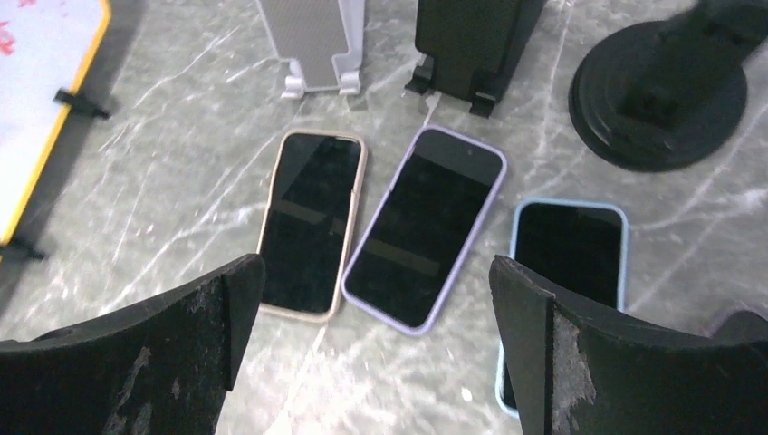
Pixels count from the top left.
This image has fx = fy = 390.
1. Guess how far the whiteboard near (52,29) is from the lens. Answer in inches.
14.0 inches.
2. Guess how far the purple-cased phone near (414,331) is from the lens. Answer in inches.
11.1 inches.
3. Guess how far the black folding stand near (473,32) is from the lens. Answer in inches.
10.2 inches.
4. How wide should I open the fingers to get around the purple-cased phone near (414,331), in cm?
7.6 centimetres.
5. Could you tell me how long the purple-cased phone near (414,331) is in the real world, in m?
0.152 metres.
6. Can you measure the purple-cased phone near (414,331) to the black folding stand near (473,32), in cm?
20.9 centimetres.
